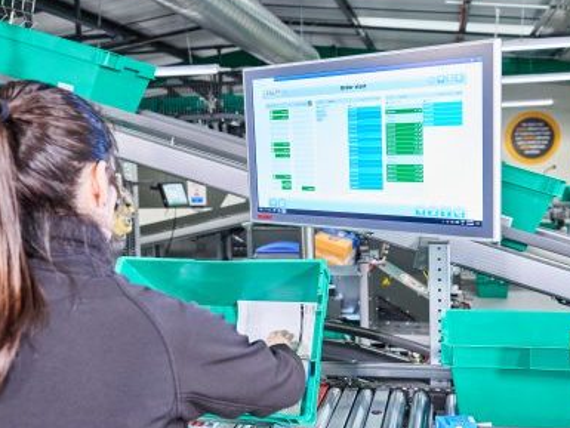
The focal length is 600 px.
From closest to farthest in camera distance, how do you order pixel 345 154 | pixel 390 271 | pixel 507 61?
1. pixel 345 154
2. pixel 390 271
3. pixel 507 61

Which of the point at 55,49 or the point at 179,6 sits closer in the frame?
the point at 55,49

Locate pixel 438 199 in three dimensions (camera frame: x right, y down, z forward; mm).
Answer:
(319, -31, 1228)

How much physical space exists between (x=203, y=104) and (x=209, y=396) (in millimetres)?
7030

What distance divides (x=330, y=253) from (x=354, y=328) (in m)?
1.31

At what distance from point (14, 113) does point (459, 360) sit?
848mm

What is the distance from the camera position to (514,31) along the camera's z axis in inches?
305

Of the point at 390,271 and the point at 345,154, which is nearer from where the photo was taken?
the point at 345,154

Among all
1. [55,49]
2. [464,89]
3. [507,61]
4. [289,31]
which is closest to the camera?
[464,89]

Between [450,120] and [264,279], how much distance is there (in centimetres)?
51

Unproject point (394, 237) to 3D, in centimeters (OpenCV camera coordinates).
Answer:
(26, 6, 141)

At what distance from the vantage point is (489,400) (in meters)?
1.11

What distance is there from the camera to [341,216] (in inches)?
55.9

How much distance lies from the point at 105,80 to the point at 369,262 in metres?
1.55

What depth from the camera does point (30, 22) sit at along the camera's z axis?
2334mm

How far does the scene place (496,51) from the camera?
42.6 inches

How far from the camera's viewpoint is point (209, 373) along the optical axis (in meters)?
0.74

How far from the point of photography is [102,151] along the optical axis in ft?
2.61

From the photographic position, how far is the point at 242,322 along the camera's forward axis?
1.29 m

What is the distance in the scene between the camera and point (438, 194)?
123cm

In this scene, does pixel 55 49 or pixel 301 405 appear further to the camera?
pixel 55 49

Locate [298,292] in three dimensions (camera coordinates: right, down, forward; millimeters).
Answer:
(29, 166, 1273)

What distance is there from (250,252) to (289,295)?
2801mm
